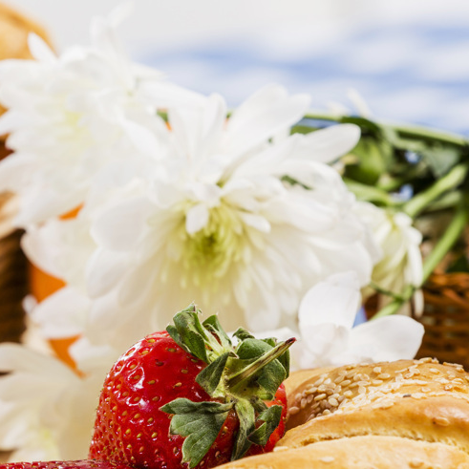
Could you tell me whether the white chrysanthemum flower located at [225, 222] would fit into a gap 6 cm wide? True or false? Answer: False.
